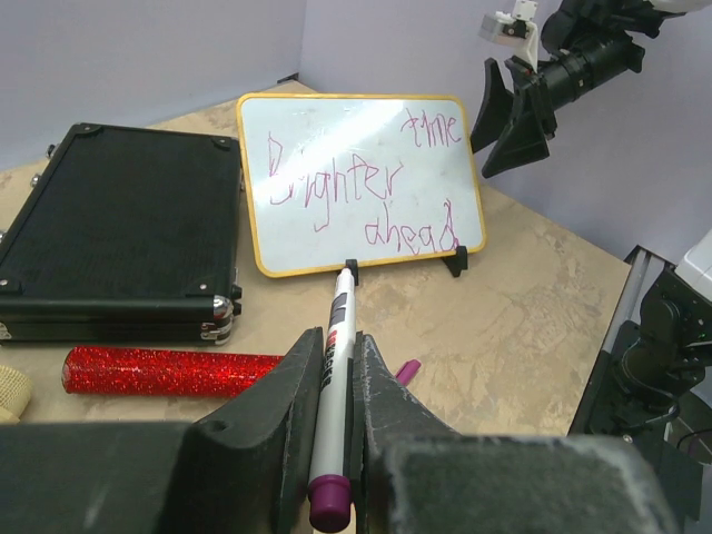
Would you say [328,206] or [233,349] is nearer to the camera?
[233,349]

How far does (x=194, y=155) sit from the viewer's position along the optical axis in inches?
20.87

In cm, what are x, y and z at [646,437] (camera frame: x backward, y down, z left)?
(-43.6, 17.0, -28.8)

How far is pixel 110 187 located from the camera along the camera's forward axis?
18.13 inches

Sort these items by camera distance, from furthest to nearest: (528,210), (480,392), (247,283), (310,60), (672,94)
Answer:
1. (310,60)
2. (528,210)
3. (672,94)
4. (247,283)
5. (480,392)

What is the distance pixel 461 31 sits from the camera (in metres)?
0.686

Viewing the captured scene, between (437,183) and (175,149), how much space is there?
0.330 metres

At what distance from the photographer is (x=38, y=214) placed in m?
0.416

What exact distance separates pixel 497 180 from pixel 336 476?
753mm

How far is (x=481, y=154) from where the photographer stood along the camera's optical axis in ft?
2.439

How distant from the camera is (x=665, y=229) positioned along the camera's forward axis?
65.5cm

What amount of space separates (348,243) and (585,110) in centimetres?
42.1

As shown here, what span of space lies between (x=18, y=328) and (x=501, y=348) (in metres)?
0.470

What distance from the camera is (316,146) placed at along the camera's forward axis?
50.8 centimetres

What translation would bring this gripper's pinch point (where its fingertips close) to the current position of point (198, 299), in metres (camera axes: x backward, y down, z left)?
(-0.235, 0.001, 0.138)

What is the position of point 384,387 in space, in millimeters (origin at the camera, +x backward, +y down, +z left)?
(-98, 26, -5)

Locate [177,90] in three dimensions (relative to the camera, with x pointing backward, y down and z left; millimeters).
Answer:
(-709, -296, 306)

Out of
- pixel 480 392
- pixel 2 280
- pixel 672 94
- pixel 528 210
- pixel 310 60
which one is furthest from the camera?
pixel 310 60

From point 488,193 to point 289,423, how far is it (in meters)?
0.700

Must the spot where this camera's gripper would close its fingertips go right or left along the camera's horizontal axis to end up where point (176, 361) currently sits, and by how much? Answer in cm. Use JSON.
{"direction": "left", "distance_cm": 15.0}

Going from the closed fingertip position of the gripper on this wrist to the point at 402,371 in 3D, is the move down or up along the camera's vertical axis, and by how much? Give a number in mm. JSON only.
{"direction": "down", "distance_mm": 79}

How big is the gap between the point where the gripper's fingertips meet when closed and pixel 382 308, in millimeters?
356

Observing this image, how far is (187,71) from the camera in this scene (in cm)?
70.4

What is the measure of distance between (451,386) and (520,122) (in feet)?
1.009

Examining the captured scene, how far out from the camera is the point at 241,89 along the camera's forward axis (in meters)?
0.823

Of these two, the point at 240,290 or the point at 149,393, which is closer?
the point at 149,393

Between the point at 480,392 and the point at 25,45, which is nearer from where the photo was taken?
the point at 480,392
